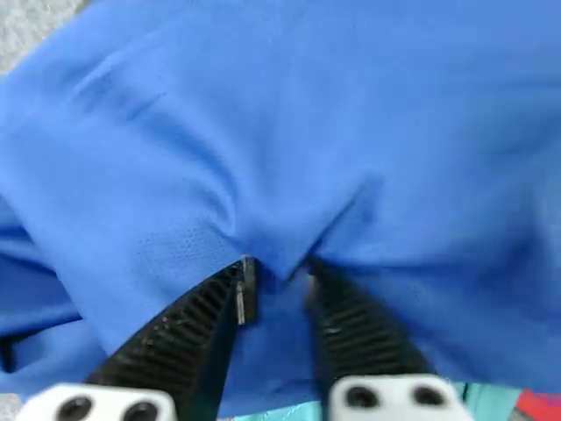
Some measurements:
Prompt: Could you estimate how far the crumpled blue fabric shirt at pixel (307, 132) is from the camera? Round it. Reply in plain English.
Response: Roughly 5 inches.

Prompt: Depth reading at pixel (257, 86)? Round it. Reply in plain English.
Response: That's 5 inches.

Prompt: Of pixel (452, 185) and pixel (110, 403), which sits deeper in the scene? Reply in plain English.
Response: That's pixel (452, 185).

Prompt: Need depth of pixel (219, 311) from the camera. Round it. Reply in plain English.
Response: About 4 inches from the camera.

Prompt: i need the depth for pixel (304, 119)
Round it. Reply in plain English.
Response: Estimated at 5 inches.

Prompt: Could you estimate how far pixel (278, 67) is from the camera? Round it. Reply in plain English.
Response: Roughly 5 inches.

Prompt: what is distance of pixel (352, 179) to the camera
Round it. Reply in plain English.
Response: Roughly 5 inches from the viewpoint.

